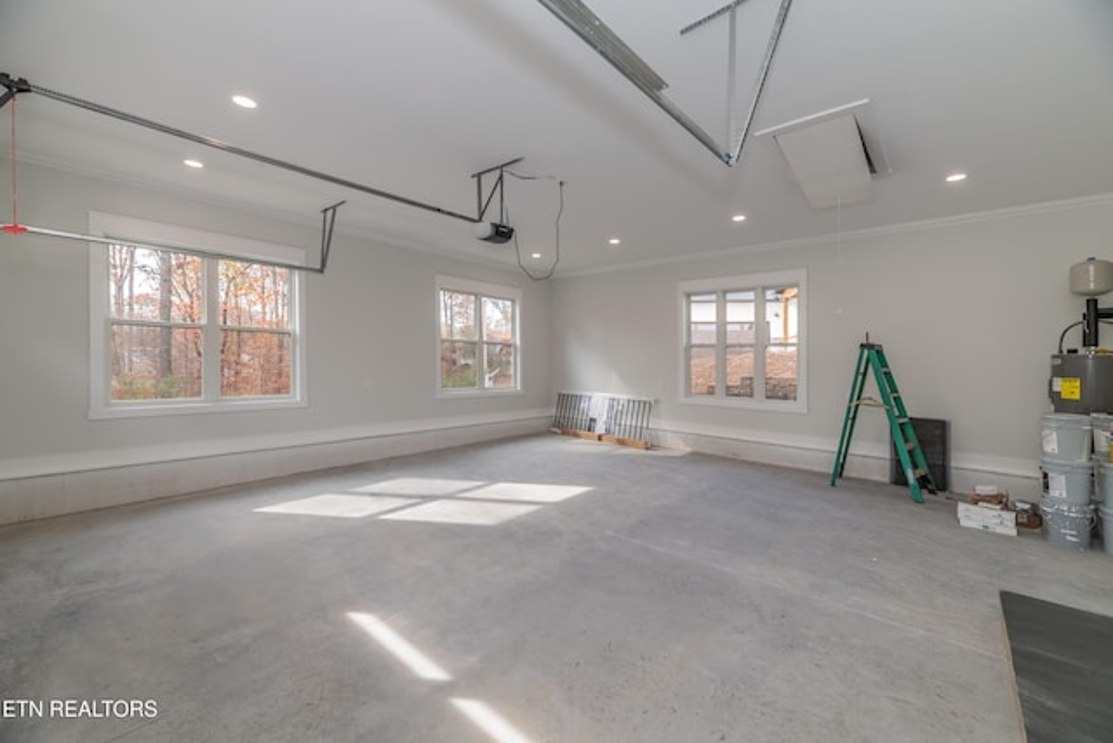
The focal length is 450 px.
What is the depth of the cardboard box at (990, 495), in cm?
386.8
